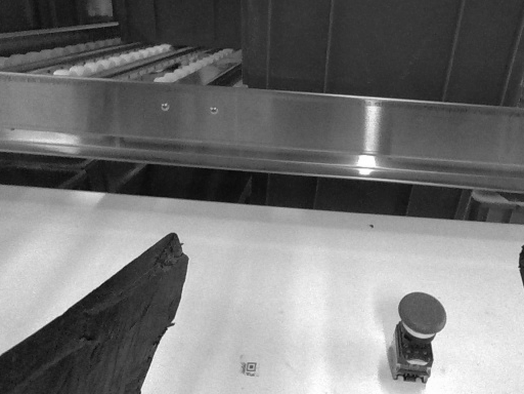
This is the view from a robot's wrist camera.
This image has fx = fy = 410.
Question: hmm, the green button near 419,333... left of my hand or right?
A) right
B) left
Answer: A

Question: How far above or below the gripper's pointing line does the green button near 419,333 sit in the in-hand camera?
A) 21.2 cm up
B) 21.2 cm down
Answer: B

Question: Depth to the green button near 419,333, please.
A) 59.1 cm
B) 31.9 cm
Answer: B

